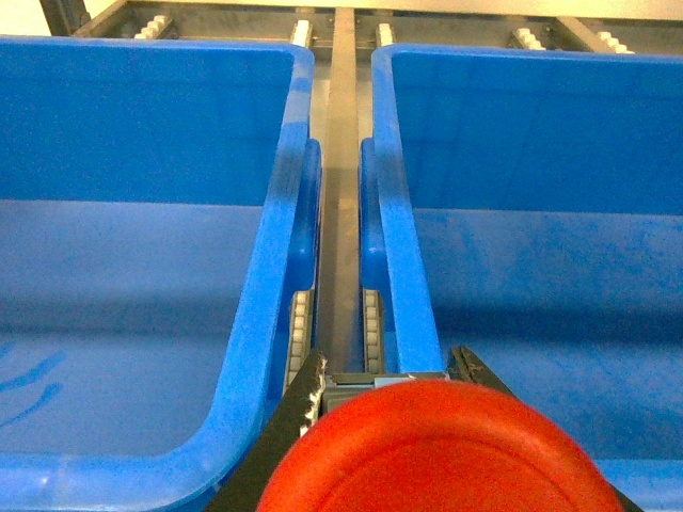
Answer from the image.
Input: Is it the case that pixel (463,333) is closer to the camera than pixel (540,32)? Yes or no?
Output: Yes.
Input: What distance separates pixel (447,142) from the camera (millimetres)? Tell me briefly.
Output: 376 millimeters.
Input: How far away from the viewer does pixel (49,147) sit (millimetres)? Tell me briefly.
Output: Roughly 380 millimeters.
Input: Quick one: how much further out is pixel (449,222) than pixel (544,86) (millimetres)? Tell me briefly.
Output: Pixel (449,222) sits 82 millimeters further back.
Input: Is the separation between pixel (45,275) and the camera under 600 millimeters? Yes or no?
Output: Yes.
